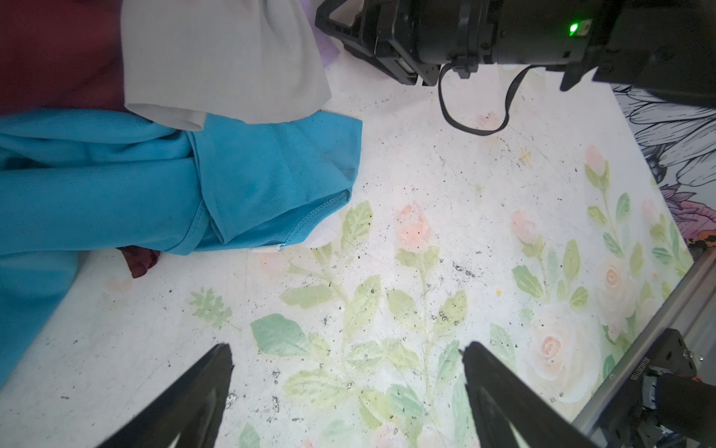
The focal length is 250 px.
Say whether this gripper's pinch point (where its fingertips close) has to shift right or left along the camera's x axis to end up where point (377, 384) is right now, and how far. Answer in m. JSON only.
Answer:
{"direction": "right", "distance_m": 0.028}

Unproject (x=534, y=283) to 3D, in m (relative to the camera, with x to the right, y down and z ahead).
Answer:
(0.229, 0.078, 0.309)

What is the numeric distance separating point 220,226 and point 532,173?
377mm

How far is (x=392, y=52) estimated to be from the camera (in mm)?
191

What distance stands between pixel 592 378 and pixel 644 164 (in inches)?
13.43

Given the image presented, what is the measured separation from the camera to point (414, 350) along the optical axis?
250 mm

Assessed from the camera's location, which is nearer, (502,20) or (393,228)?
(502,20)

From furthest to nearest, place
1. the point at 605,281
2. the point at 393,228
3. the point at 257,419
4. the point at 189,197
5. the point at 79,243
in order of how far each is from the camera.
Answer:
the point at 605,281, the point at 393,228, the point at 257,419, the point at 189,197, the point at 79,243

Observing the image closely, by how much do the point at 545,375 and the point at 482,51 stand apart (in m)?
0.334

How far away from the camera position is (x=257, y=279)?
217 millimetres

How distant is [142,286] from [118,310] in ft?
0.067

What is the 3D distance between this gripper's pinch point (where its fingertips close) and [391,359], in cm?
17.2

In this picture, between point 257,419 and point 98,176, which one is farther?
point 257,419

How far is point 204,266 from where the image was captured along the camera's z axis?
0.206 meters

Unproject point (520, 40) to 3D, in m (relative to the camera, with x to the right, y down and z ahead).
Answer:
(0.106, -0.101, 0.155)

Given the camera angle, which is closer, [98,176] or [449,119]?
[98,176]

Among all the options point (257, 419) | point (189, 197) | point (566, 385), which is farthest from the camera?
point (566, 385)

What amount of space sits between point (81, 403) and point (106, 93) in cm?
19.3

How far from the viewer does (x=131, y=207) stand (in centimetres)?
14.9

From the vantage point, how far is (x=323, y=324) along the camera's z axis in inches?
8.98

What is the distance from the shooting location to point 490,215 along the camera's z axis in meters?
0.303

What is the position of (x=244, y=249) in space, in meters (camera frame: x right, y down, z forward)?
(-0.091, 0.027, 0.217)

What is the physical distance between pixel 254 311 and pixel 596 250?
0.447 metres

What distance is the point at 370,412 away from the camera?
0.750 ft

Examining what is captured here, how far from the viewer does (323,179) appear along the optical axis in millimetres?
229

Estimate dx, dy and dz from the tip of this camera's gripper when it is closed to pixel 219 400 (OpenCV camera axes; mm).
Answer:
(-43, 7, -10)

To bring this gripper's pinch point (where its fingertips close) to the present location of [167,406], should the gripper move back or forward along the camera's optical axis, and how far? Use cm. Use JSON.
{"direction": "back", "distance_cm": 3.1}
